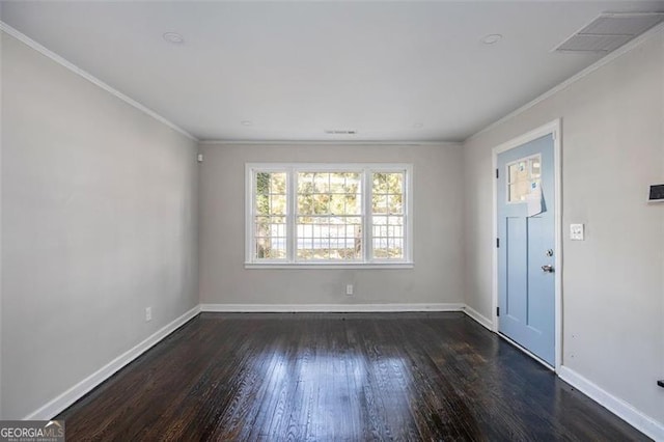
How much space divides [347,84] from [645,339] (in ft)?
9.10

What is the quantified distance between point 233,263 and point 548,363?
395 centimetres

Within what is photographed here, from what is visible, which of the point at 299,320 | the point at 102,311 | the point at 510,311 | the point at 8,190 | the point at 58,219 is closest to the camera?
the point at 8,190

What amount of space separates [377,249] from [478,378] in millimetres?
2463

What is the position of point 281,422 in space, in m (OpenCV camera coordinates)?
(-0.34, 1.34, 2.29)

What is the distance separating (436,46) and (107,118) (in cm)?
275

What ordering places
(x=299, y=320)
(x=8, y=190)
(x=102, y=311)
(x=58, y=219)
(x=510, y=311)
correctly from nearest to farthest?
(x=8, y=190) → (x=58, y=219) → (x=102, y=311) → (x=510, y=311) → (x=299, y=320)

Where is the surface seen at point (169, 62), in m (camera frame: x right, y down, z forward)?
(-1.19, -1.16, 2.52)

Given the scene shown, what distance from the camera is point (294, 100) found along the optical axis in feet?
10.8

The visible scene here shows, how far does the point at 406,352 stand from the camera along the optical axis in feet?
11.5

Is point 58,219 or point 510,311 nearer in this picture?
point 58,219

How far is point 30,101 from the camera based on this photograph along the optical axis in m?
2.22

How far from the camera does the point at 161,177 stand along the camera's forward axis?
155 inches

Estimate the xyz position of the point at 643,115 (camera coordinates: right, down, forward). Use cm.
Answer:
(201, -68, 221)

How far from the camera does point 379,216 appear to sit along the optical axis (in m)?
5.16

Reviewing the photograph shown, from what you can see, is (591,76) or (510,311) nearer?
(591,76)

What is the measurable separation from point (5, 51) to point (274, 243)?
11.6ft

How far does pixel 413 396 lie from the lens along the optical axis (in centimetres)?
262

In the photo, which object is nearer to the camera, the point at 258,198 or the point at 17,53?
the point at 17,53

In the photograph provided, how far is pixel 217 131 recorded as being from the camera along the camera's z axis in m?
4.48

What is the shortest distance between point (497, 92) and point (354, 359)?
2828 millimetres

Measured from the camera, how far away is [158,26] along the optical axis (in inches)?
81.0

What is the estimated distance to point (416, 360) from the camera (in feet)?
10.8
